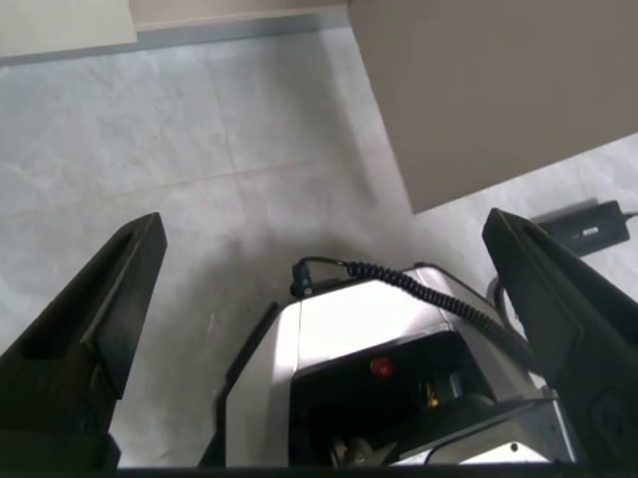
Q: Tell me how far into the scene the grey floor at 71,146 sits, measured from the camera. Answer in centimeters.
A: 69.6 centimeters
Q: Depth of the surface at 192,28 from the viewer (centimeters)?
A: 70.4 centimeters
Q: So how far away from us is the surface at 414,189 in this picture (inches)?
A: 25.9 inches
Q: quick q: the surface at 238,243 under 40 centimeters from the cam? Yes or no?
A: no
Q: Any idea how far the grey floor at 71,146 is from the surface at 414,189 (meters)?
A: 0.557 meters
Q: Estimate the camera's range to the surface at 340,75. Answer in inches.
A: 33.5 inches
